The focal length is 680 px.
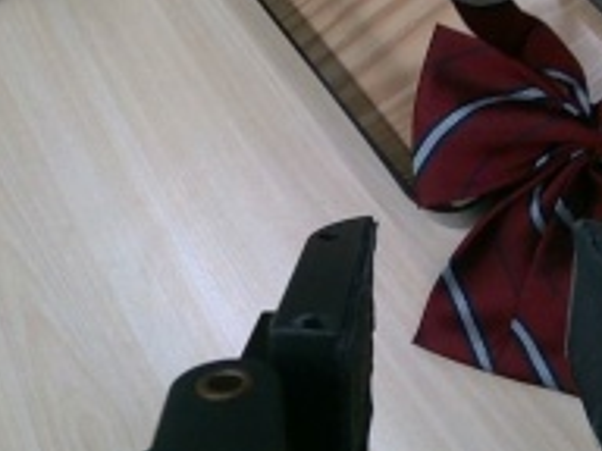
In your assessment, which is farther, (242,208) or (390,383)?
(242,208)

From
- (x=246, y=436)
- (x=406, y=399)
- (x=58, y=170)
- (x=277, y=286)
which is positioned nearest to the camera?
(x=246, y=436)

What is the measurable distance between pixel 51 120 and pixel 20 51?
4.3 cm

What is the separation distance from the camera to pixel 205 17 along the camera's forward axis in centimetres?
30.9

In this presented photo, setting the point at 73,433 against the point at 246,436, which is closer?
the point at 246,436

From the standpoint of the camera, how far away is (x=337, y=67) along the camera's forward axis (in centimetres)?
27.0

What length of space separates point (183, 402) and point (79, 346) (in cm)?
24.1

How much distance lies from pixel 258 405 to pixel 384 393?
0.187 metres

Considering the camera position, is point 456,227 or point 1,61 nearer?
point 456,227

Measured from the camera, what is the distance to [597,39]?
23.3 cm

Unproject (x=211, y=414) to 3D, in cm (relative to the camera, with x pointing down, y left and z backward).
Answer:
(1.8, 0.8, -6.7)

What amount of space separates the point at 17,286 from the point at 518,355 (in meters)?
0.214

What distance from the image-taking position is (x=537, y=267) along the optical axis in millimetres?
231

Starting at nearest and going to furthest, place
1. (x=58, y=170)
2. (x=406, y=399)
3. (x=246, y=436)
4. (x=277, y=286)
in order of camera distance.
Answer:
(x=246, y=436)
(x=406, y=399)
(x=277, y=286)
(x=58, y=170)

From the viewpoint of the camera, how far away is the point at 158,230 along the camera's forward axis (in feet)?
0.965

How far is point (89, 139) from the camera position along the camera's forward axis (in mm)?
317

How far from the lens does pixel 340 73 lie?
26.9 cm

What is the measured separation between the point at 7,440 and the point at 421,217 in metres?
0.191

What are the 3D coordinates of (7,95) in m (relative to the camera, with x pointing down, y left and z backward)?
(-0.060, 0.134, -0.340)

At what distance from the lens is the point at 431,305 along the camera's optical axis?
9.46 inches

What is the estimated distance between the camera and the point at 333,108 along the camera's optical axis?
27.7 cm

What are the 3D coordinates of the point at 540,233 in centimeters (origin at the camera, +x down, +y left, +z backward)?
(0.3, -8.2, -22.4)

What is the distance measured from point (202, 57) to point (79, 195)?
0.080m
